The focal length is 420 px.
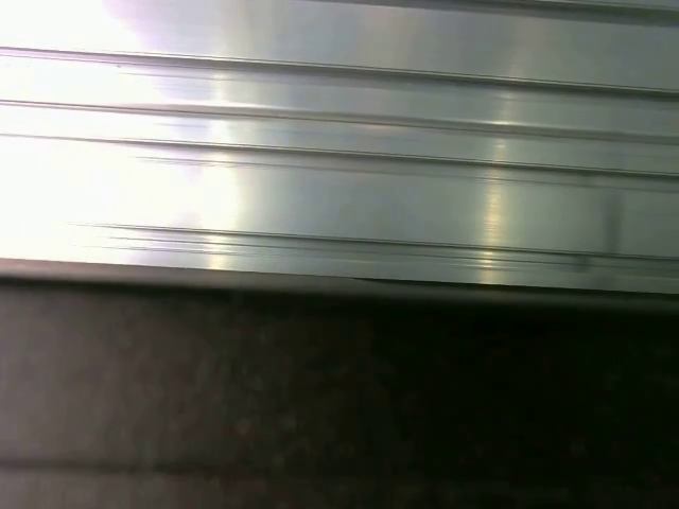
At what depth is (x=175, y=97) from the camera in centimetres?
19.6

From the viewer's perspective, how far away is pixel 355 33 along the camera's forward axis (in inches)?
7.78

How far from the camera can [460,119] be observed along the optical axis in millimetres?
199

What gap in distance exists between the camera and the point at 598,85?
19.9cm

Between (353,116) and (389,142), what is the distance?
21 millimetres

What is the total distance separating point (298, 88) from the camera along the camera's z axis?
0.647ft

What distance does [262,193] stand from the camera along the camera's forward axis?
0.198m

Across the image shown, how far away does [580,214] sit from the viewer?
0.200 metres

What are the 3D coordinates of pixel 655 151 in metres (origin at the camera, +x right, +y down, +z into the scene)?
(0.153, -0.053, 0.200)

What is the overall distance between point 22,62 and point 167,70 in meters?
0.067

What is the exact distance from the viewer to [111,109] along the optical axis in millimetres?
195

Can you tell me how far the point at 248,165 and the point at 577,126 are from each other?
158mm

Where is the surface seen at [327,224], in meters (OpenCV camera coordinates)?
(-0.005, -0.017, 0.200)

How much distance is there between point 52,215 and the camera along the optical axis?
0.644 feet

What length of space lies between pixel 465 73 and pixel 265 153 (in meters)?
0.102

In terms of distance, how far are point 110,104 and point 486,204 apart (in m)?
0.184

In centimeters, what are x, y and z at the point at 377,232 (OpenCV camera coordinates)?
(1.9, -1.3, 20.1)

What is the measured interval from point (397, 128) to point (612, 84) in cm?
10.6
